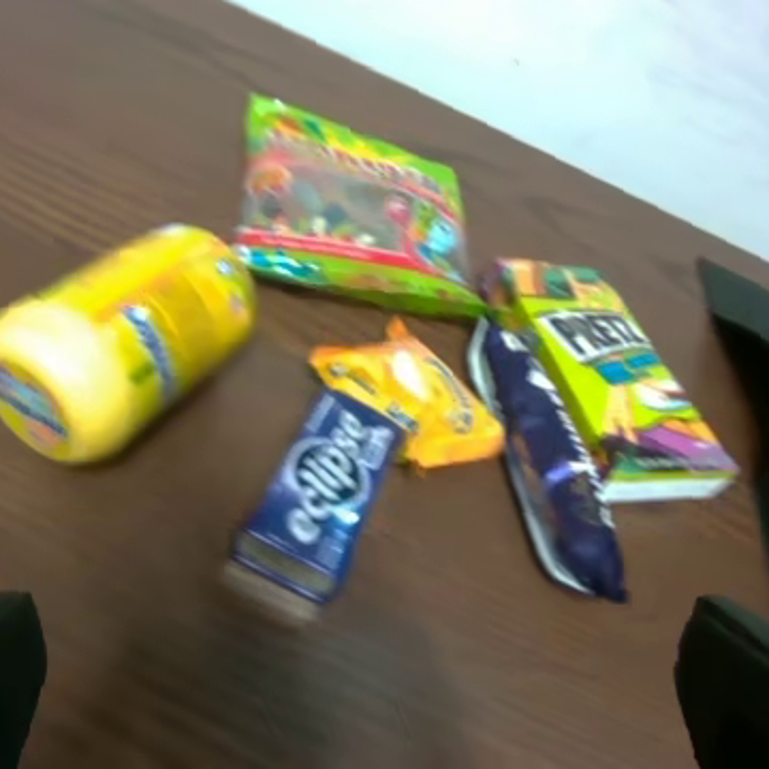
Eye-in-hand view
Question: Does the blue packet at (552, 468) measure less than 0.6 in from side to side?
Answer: no

